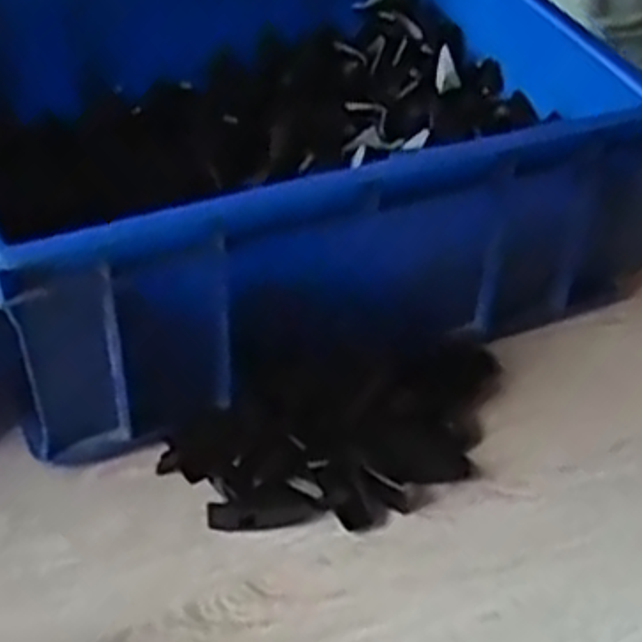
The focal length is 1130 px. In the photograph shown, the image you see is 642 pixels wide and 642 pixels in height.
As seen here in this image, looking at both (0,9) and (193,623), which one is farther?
(0,9)

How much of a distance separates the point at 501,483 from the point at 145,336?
0.18 m

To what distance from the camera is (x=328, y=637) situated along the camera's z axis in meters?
0.47

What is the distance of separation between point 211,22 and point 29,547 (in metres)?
0.35

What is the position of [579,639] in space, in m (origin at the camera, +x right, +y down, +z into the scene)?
(0.109, 0.135, 0.468)

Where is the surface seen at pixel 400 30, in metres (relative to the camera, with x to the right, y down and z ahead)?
(0.049, -0.175, 0.688)

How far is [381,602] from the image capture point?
47.9 cm

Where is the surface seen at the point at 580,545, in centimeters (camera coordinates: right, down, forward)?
(11.8, 10.2, 50.1)

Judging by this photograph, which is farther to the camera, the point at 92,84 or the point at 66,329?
the point at 92,84

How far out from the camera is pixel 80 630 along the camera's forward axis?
1.536ft

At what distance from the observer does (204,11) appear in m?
0.69

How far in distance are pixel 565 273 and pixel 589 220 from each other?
0.114ft

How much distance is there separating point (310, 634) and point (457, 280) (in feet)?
0.64

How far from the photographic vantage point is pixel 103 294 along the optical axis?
47.9 cm

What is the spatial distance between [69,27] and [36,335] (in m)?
0.24

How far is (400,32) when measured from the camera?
0.69 metres

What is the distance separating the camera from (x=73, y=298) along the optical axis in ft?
1.55

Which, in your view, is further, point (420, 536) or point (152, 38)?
point (152, 38)

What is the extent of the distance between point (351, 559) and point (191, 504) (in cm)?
7.7

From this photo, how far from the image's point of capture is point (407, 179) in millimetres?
505

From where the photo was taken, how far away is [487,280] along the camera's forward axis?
22.67 inches
